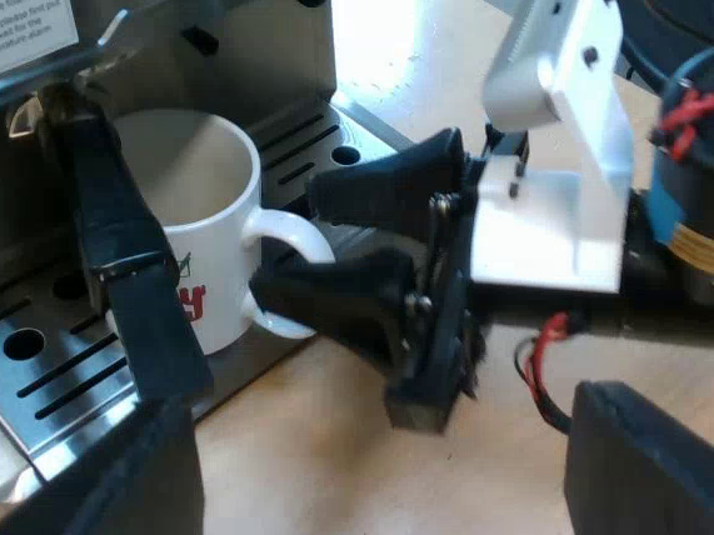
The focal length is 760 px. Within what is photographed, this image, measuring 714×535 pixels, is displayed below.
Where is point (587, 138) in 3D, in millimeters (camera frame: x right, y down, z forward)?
(71, -40, 235)

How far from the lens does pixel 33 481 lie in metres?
0.333

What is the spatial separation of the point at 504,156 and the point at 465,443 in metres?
0.200

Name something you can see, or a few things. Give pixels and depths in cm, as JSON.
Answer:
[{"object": "wooden table", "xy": [417, 33], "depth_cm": 69.3}, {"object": "white label", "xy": [5, 26], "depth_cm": 21.7}, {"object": "white mug", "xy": [191, 196], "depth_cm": 37.5}]

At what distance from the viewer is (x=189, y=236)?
0.309 meters

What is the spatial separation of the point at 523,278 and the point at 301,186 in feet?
0.759

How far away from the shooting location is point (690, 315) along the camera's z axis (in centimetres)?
25.7

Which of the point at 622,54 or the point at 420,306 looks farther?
the point at 622,54

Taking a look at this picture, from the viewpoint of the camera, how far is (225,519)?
1.255ft

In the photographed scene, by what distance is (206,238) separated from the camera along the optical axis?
1.030ft

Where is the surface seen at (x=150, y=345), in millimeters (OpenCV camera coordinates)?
(-59, 22, 218)

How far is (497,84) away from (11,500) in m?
0.265

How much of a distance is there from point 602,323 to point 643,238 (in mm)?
35

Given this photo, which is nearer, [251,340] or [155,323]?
[155,323]

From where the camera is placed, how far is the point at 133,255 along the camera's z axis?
23.2 centimetres

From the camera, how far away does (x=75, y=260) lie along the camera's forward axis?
0.411m

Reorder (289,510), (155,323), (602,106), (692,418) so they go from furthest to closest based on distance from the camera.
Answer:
(692,418)
(289,510)
(602,106)
(155,323)

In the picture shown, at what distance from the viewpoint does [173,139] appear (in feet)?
1.185
